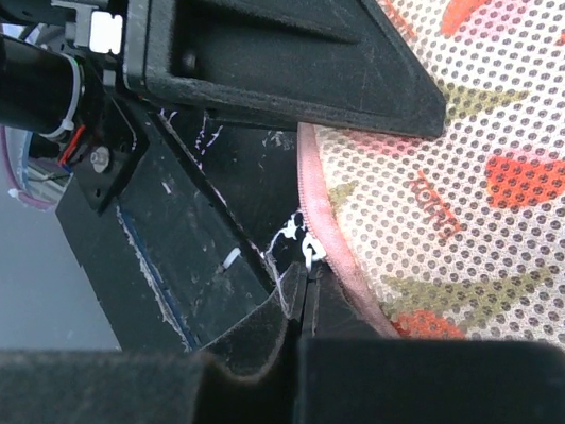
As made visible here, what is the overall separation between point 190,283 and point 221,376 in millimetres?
243

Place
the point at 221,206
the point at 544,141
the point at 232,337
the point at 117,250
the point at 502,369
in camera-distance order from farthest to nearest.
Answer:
the point at 117,250 > the point at 221,206 > the point at 544,141 > the point at 232,337 > the point at 502,369

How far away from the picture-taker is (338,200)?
0.445 ft

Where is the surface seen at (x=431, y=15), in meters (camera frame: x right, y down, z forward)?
(0.046, -0.061, 0.140)

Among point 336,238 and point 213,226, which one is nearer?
point 336,238

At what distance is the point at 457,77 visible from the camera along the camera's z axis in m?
0.130

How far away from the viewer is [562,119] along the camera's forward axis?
0.111m

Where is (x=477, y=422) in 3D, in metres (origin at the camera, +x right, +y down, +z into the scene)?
(0.013, 0.014, 0.029)

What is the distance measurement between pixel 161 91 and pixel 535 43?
0.101 meters

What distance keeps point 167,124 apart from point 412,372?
11.90 inches

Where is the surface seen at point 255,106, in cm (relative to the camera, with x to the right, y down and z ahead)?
(-0.7, -2.9, 12.7)

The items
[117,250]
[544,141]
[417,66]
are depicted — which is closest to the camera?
[544,141]

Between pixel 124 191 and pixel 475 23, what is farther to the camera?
pixel 124 191

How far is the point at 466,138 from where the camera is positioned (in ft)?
0.405

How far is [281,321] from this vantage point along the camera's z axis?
94 mm

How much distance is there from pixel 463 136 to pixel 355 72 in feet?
0.119

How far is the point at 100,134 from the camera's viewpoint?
1.156ft

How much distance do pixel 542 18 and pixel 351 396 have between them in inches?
5.13

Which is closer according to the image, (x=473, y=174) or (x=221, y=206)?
(x=473, y=174)

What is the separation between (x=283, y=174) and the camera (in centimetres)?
23.8

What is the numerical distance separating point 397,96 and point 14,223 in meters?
0.415

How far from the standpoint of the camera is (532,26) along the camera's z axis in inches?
4.78

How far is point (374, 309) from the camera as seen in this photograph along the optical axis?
0.402 feet
